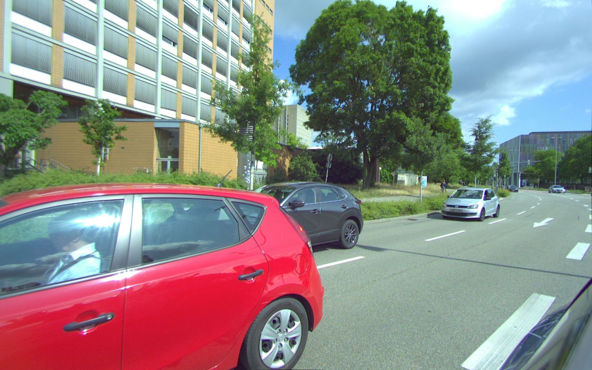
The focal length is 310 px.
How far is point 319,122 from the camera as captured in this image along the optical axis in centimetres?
3138

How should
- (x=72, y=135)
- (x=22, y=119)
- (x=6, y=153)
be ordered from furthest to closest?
(x=72, y=135) → (x=6, y=153) → (x=22, y=119)

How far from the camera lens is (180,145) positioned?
21203 mm

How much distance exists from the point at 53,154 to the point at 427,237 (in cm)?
2786

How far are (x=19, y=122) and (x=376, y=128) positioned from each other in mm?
24437

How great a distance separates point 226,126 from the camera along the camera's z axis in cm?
888

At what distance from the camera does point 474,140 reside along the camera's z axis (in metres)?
25.9

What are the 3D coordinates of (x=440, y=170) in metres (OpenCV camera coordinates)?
(31.14, -2.26, 64.21)

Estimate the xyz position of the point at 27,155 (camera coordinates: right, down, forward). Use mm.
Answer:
(-22106, -2111, 25553)

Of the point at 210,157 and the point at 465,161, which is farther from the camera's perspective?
the point at 465,161

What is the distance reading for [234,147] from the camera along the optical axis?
8.90m

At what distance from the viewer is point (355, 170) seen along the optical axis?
130 feet

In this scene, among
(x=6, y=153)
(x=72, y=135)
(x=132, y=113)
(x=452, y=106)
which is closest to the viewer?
(x=6, y=153)

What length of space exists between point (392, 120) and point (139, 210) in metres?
24.7

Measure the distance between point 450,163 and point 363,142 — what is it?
38601mm

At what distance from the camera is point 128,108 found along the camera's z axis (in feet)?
99.7

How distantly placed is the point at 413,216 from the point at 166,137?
18143 millimetres

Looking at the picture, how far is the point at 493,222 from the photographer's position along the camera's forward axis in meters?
12.6

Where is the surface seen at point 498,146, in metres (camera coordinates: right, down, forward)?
(16.52, -2.69, 24.49)

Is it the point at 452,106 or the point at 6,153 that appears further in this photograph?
the point at 452,106

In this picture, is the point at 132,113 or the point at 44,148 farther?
the point at 132,113

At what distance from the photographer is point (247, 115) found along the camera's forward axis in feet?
30.3

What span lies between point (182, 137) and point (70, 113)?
50.6 ft
